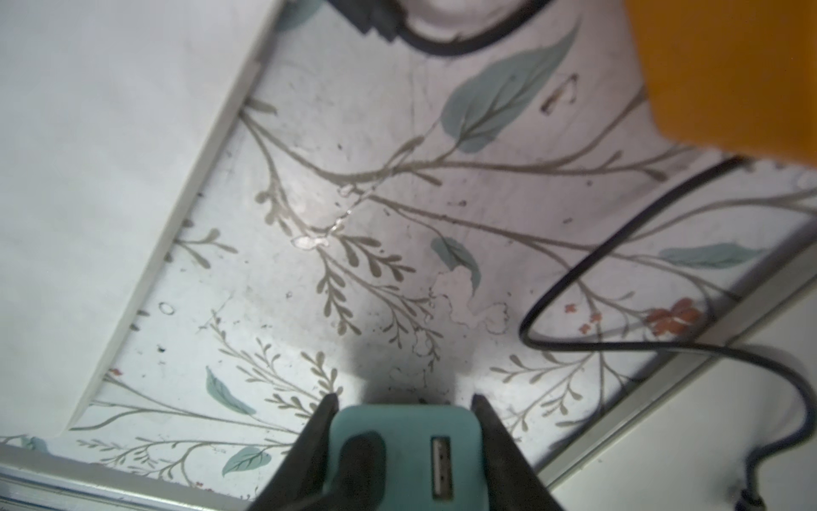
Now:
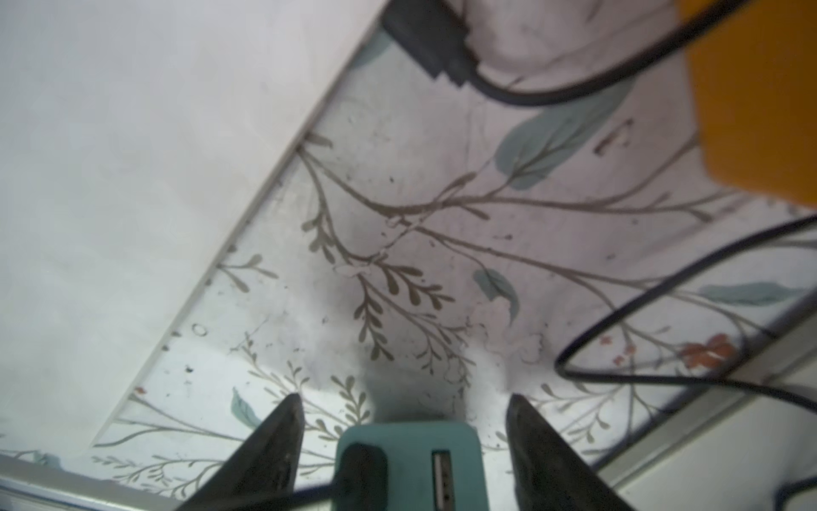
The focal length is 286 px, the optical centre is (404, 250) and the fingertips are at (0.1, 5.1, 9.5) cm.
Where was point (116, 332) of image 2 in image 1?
[75, 309]
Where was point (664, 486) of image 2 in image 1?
[635, 454]
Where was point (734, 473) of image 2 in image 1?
[702, 438]
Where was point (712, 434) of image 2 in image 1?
[678, 399]
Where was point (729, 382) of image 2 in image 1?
[693, 345]
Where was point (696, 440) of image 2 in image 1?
[662, 406]
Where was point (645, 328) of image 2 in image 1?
[609, 295]
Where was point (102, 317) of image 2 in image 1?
[62, 293]
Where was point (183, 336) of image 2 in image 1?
[151, 315]
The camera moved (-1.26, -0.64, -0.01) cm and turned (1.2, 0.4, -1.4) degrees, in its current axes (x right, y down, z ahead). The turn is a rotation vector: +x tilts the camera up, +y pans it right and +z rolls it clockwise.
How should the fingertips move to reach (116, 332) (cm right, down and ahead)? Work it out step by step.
In image 1: (75, 309)
Lens distortion: small
Corrected for the turn = (75, 309) rotated by (-1.2, -0.4, 1.4) degrees = (67, 308)
Parallax in x = 67 − 116 = -49 px
Pixels from centre = 67 − 404 = -337 px
Depth = (focal length × move right − pixels from centre × move ahead) / parallax = (286 × (-1.26) − (-337) × (-0.01)) / (-49) = (-360.36 − 3.37) / (-49) = -363.73 / (-49) = 7.4 cm
Right of the camera = (x − centre x) × depth / focal length = (116 − 404) × 7.4 / 286 = -7.5 cm
Down from the camera = (y − centre y) × depth / focal length = (332 − 250) × 7.4 / 286 = 2.1 cm
Offset = (right, down, depth) − fingertips = (-7.5, 2.1, 7.4) − (0.1, 5.1, 9.5) = (-7.6, -3.0, -2.1) cm
Between the fingers? no
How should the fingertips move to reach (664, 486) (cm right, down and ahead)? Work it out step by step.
In image 1: (635, 454)
Lens distortion: small
Corrected for the turn = (635, 454) rotated by (-1.2, -0.4, 1.4) degrees = (630, 468)
Parallax in x = 630 − 664 = -34 px
Pixels from centre = 630 − 404 = 226 px
Depth = (focal length × move right − pixels from centre × move ahead) / parallax = (286 × (-1.26) − 226 × (-0.01)) / (-34) = (-360.36 − (-2.26)) / (-34) = -358.1 / (-34) = 10.5 cm
Right of the camera ≈ 9.6 cm
Down from the camera ≈ 8.1 cm
Offset = (right, down, depth) − fingertips = (9.6, 8.1, 10.5) − (0.1, 5.1, 9.5) = (9.5, 3.0, 1.0) cm
Between the fingers? no
